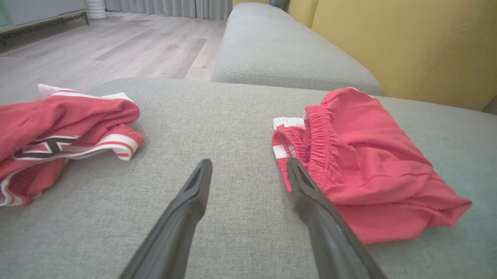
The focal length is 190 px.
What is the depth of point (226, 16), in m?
3.11
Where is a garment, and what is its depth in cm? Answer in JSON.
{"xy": [371, 171], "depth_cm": 16.2}
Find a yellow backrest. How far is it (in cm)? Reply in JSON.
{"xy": [421, 42], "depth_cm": 52.0}
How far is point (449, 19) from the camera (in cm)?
44.8
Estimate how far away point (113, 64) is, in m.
1.33
